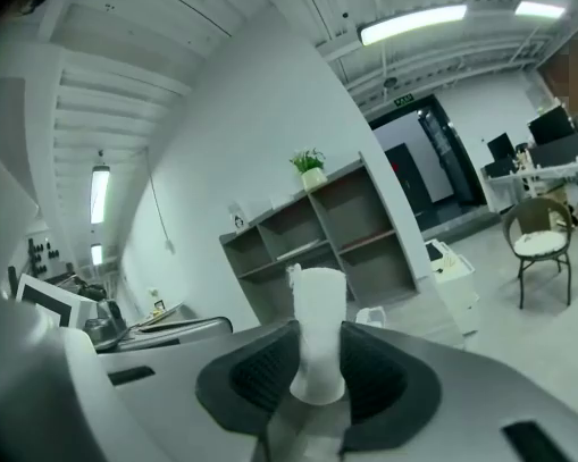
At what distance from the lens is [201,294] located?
136.8cm

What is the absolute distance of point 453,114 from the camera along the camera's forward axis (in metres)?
1.727

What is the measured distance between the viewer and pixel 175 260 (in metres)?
1.512

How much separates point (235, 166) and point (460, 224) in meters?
3.225

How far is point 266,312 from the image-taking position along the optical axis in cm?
97.2

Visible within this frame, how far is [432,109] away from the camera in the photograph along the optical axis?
6.543ft

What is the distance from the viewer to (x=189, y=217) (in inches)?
50.60

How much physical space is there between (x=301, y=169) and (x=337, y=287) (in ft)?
2.119

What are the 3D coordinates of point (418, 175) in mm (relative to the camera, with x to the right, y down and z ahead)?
(2403, -1105, 2614)

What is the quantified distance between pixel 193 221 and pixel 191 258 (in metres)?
0.308

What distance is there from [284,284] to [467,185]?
11.071ft

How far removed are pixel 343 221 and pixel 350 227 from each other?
0.129ft

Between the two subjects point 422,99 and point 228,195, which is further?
point 422,99

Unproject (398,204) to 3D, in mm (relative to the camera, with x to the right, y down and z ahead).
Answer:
(435, -112, 603)

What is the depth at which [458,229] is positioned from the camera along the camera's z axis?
197.0 cm

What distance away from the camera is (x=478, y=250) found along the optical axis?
134.5 cm

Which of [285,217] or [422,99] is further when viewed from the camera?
[422,99]

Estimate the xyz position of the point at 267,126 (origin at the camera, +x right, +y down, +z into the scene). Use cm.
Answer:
(-12.7, -55.0, 84.6)

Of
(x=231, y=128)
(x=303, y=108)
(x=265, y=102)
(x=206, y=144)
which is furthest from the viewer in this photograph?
(x=206, y=144)

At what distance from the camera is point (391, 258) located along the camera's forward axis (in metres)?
0.639

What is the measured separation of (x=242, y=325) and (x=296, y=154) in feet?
3.873

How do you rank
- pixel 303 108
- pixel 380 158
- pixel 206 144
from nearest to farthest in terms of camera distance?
pixel 380 158 → pixel 303 108 → pixel 206 144

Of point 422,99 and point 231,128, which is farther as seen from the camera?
point 422,99
